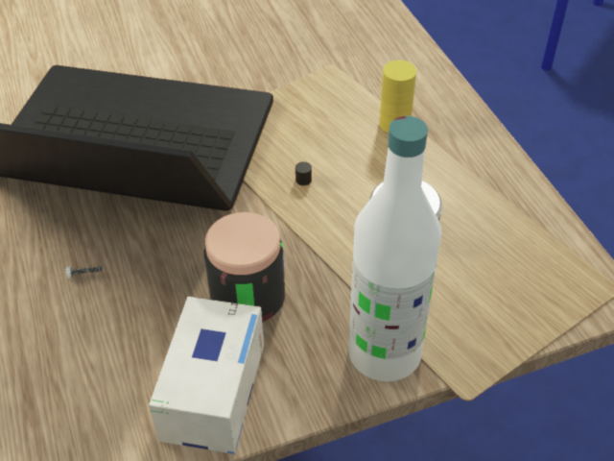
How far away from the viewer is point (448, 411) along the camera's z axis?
1582 mm

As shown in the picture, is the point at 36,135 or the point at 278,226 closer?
the point at 36,135

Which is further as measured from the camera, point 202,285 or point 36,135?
point 202,285

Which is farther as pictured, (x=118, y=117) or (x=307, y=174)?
(x=118, y=117)

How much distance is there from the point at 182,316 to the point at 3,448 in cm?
21.1

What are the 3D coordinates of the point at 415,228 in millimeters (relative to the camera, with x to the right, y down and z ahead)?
(91, -2, 700)

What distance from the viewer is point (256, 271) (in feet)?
2.744

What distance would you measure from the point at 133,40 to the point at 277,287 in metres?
0.560

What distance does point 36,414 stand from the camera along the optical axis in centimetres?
82.8

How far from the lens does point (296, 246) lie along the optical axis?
0.975 metres

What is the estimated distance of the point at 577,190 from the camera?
77.84 inches

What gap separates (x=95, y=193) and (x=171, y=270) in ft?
0.538

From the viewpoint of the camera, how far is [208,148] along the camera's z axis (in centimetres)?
106.8

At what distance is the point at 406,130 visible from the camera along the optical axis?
0.650 metres

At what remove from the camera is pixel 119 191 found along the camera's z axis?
101.8 cm

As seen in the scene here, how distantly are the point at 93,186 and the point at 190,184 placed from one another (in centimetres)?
16.6

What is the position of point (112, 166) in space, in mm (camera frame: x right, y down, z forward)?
(-208, -68, 900)
